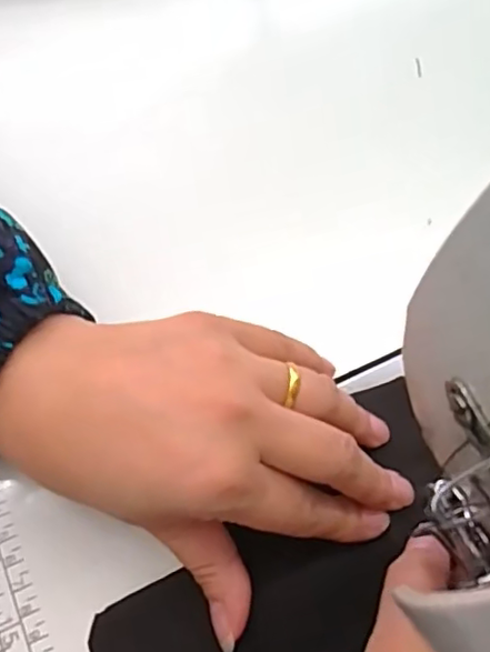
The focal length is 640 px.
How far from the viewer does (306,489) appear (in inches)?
9.33

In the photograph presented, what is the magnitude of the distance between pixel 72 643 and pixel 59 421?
3.62 inches

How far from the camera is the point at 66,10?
38.4 cm

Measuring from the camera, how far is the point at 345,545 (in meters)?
0.258

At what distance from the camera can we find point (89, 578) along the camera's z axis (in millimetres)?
254

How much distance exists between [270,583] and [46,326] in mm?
132

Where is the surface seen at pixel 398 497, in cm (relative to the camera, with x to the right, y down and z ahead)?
(6.1, 6.9, 26.1)

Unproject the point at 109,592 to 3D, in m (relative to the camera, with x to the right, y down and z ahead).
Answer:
(-0.054, 0.105, 0.252)

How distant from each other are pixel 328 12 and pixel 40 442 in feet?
1.131

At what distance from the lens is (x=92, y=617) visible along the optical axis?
24.8 centimetres

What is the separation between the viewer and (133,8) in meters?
0.395

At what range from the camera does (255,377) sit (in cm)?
23.2

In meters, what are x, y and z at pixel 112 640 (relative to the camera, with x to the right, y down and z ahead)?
(-0.051, 0.120, 0.244)

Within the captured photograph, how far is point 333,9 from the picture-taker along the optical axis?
42.7cm

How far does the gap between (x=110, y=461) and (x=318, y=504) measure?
79 millimetres

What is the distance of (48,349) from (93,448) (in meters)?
0.040

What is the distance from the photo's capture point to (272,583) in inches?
9.93
